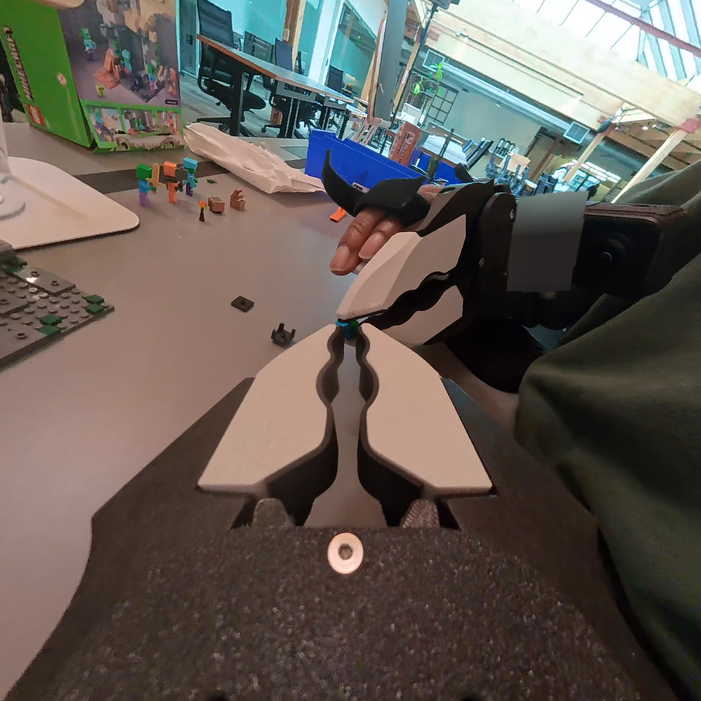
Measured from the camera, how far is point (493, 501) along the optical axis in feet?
0.201

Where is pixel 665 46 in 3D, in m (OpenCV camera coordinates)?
(4.694, -4.525, 4.379)

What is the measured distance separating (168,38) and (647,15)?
7.131 m

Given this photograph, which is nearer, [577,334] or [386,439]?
[386,439]

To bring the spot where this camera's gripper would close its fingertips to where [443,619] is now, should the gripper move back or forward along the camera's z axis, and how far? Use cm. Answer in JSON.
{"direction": "back", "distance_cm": 10.1}

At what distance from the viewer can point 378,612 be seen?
0.140 feet

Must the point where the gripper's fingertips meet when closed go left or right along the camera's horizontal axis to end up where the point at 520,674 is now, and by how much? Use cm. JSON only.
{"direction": "right", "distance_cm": 2.3}

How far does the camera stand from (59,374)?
0.600 feet

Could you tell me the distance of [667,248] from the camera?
138 millimetres

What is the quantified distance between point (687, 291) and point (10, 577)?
0.439m

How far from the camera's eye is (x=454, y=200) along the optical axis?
154 millimetres

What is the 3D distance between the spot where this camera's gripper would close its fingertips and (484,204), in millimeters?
116

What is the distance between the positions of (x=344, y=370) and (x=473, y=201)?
16.9 centimetres

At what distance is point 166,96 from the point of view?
0.480 metres

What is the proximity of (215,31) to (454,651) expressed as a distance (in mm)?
4336

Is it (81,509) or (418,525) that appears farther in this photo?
(81,509)

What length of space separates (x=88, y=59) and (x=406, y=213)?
0.495m

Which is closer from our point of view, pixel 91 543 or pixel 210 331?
pixel 91 543

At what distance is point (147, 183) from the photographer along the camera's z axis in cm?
34.2

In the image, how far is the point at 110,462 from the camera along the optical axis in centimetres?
16.0

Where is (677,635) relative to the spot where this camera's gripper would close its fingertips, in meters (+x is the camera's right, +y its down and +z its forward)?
(0.178, 0.163, 0.015)

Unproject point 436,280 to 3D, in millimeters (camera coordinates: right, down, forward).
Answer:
(53, -43, 183)

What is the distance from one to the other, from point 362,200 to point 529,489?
177 mm

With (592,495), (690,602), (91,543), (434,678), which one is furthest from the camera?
(592,495)

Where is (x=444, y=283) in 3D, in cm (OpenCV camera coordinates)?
(5.7, -4.1, 18.0)

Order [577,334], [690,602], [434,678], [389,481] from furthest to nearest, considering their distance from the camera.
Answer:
[577,334]
[690,602]
[389,481]
[434,678]

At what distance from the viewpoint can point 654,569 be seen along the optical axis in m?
0.171
